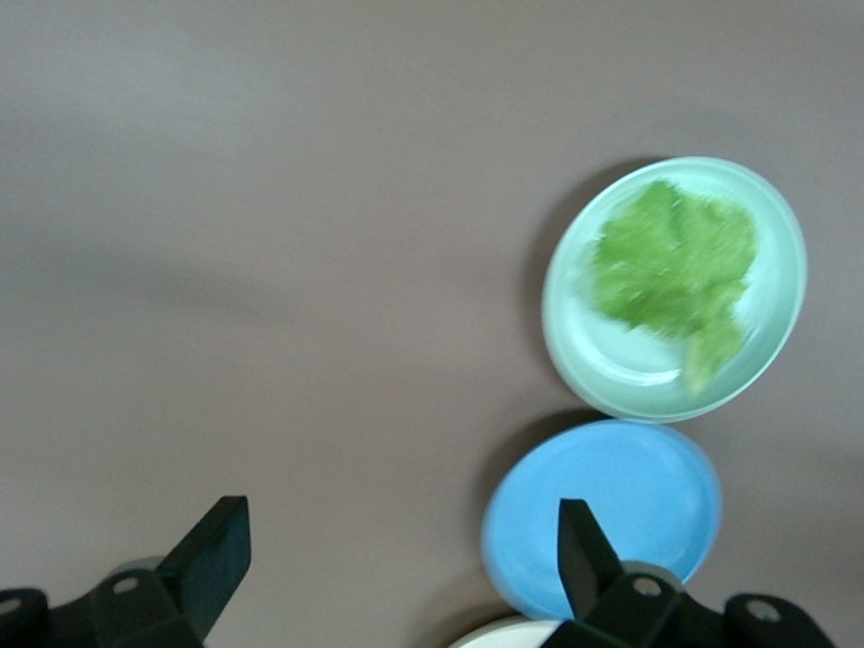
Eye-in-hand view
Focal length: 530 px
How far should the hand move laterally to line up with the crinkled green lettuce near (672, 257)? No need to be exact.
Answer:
19 centimeters right.
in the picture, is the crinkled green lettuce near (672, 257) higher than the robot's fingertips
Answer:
Yes.
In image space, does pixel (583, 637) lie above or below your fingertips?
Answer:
In the camera image, pixel (583, 637) is below the fingertips.
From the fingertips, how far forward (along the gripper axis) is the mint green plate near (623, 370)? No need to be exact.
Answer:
26 centimeters.
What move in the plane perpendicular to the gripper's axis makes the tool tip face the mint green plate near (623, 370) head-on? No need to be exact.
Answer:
16 centimeters right / 1 centimeter up.
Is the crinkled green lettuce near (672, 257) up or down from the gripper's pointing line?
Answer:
Move up.
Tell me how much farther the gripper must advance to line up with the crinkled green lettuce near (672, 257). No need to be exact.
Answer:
24 centimeters.
